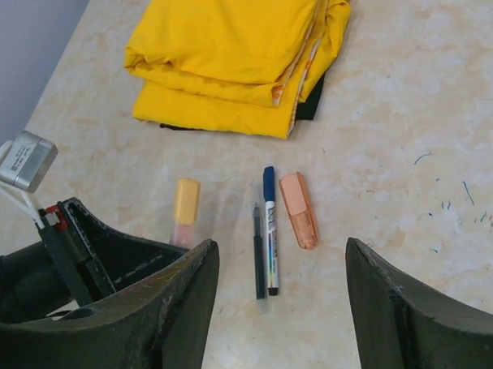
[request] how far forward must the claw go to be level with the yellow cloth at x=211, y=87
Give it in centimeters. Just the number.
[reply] 30.3
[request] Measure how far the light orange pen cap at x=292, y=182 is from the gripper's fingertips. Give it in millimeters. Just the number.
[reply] 229
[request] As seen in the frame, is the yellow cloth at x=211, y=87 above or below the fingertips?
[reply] above
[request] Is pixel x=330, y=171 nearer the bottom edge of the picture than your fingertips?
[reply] no
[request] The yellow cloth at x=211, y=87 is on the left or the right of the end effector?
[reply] left
